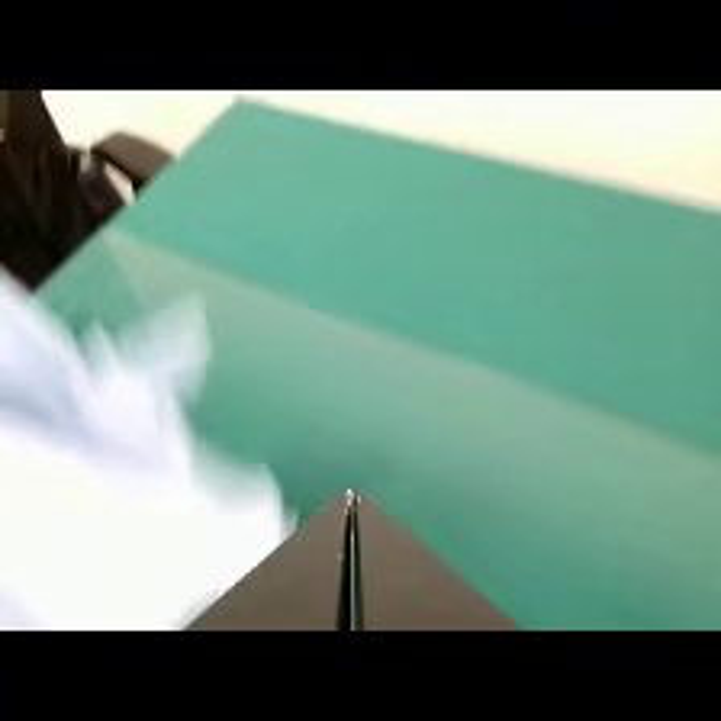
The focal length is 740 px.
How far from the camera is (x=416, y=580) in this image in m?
0.12

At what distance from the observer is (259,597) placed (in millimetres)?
114

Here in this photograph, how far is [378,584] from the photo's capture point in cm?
11.9

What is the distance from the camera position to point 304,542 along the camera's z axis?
135mm

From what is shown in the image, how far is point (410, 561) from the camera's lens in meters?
0.13

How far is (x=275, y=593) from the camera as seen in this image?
11.5cm

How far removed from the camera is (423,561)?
0.415 ft

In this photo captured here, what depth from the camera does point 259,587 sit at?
0.12m
